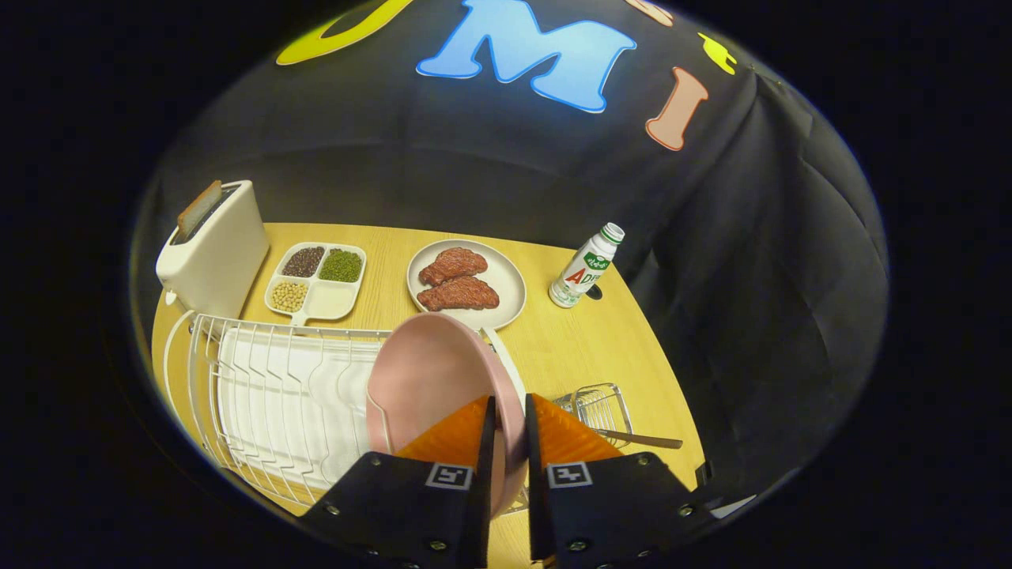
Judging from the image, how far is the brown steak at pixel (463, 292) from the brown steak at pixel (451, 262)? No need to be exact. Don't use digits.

Seven centimetres

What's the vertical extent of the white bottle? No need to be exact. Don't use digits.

Nineteen centimetres

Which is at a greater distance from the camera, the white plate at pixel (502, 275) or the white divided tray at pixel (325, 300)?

The white plate

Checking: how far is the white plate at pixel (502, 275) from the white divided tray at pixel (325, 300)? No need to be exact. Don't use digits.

Thirty-one centimetres

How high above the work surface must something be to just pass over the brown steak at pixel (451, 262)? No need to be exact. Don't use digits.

Three centimetres

